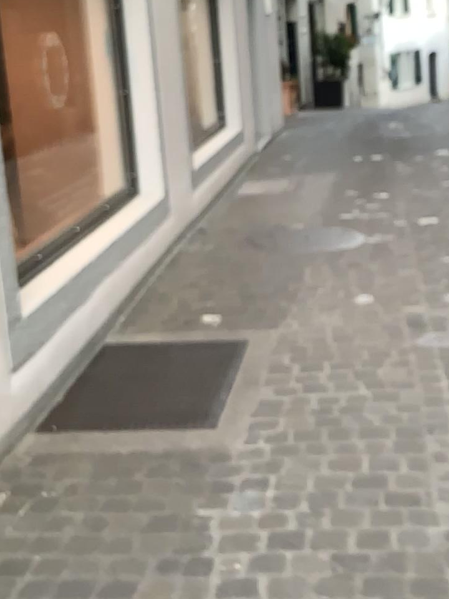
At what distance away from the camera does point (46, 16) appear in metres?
4.40

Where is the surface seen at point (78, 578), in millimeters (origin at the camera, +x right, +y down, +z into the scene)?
(-367, 708, 2694)

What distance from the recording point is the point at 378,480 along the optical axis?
305cm

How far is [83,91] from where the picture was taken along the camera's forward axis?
16.0 ft

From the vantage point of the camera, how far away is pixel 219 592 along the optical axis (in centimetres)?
258

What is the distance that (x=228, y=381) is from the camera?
395 centimetres

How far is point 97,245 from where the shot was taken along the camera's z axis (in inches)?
191

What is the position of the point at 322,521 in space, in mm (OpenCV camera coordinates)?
(274, 616, 2856)

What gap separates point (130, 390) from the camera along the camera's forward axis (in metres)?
3.94

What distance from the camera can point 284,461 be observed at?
128 inches

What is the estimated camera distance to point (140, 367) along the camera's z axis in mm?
4183
